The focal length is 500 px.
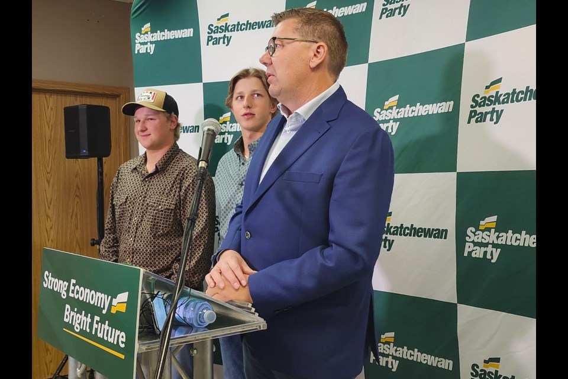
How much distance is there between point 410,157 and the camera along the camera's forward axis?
7.35 feet

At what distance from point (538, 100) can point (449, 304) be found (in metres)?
1.41

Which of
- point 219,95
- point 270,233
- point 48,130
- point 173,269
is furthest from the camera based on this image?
point 48,130

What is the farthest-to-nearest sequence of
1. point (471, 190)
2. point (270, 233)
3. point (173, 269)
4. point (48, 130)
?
point (48, 130) → point (173, 269) → point (471, 190) → point (270, 233)

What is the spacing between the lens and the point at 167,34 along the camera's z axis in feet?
10.7

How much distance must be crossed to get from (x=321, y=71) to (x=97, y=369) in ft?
3.40

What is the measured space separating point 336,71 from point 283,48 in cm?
19

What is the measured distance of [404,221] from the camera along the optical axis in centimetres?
227

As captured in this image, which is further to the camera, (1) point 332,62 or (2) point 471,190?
(2) point 471,190

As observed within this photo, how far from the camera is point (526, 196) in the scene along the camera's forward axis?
1868 millimetres

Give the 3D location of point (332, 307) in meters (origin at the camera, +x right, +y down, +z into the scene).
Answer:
(0.14, 0.33, 1.39)

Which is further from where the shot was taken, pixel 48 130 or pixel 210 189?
pixel 48 130

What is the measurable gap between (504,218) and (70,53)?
3787 mm

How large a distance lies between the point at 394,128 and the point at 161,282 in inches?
55.7

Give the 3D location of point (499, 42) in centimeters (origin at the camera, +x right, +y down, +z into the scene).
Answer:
(84, -57, 193)

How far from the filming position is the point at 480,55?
2.00 m

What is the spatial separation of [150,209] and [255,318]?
1481 millimetres

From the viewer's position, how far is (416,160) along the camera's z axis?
7.30 feet

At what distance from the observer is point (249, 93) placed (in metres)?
2.60

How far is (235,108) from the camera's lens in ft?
8.64

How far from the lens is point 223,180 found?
267 cm

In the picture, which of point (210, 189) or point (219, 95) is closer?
point (210, 189)

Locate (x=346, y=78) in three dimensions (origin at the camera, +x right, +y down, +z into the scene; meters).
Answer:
(0.31, -0.56, 2.49)
